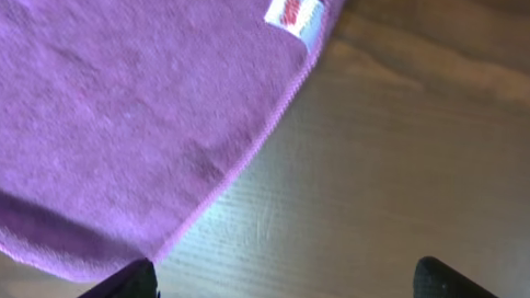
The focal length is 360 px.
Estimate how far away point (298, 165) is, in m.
0.215
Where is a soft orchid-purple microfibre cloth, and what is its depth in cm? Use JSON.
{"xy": [119, 75], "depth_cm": 20.0}
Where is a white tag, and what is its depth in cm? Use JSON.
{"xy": [297, 9], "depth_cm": 17.9}
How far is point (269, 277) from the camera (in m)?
0.250
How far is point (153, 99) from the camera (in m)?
0.204
